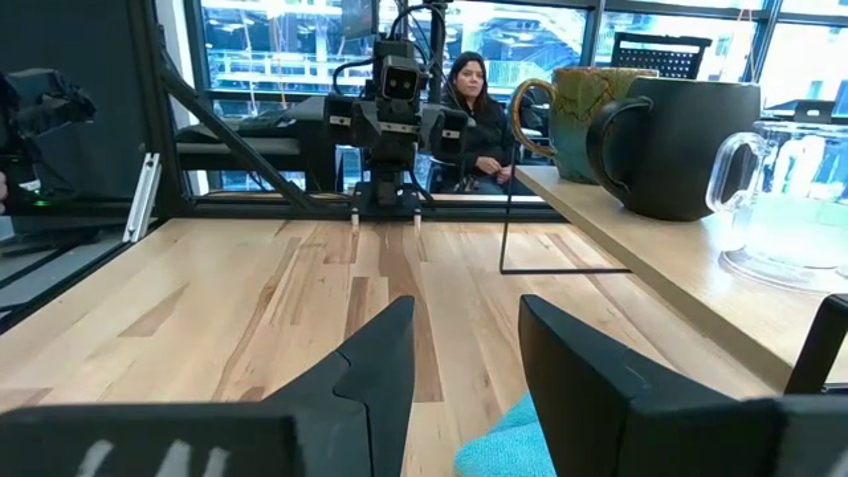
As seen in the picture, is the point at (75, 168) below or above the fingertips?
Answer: above
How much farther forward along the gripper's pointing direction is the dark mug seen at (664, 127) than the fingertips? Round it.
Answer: 23 cm
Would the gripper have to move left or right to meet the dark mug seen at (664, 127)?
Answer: right
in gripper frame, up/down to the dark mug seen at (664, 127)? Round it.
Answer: up 2 cm
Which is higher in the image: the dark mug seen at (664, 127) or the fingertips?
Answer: the dark mug seen at (664, 127)
